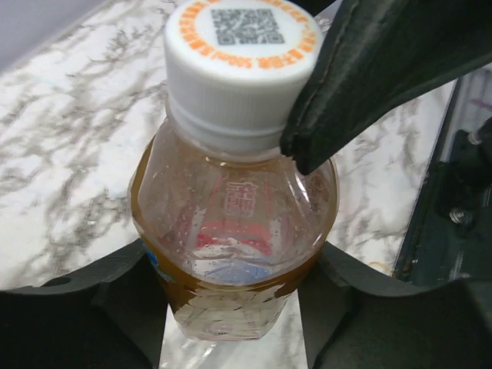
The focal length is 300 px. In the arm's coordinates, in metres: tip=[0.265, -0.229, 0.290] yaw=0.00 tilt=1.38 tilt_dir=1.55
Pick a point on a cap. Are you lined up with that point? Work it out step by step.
Cap: pixel (241, 57)
Going straight down, the gripper lands at: (234, 226)
Offset right in the image ≈ -0.003 m
Offset up in the image ≈ -0.008 m, ignoring height (the point only appears above the landing spot because of the viewpoint)
Image right, in the arm's axes = (cos(yaw), sin(yaw)) = (cos(0.00), sin(0.00)) = (1.000, 0.000)
Image up, in the arm's axes = (-sin(yaw), cos(yaw)) = (0.000, 1.000)
Move = offset right * image right + offset up * image up = -0.003 * (1.000, 0.000) + (-0.008) * (0.000, 1.000) = (-0.003, -0.008) m
Goal = tip + move = (0.265, -0.229) + (-0.003, -0.008) = (0.262, -0.237) m
Length of the move = sqrt((-0.003)^2 + (-0.008)^2) = 0.009 m
Lined up (within 0.02 m)? 0.009 < 0.02, so yes
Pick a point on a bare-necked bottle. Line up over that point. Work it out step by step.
Bare-necked bottle: pixel (233, 226)
Going straight down, the gripper lands at: (234, 226)
Offset right in the image ≈ -0.003 m
Offset up in the image ≈ -0.026 m
Image right, in the arm's axes = (cos(yaw), sin(yaw)) = (cos(0.00), sin(0.00)) = (1.000, 0.000)
Image up, in the arm's axes = (-sin(yaw), cos(yaw)) = (0.000, 1.000)
Move = offset right * image right + offset up * image up = -0.003 * (1.000, 0.000) + (-0.026) * (0.000, 1.000) = (-0.003, -0.026) m
Goal = tip + move = (0.265, -0.229) + (-0.003, -0.026) = (0.262, -0.255) m
Length of the move = sqrt((-0.003)^2 + (-0.026)^2) = 0.026 m
Already lined up (within 0.02 m)? 0.026 >= 0.02, so no
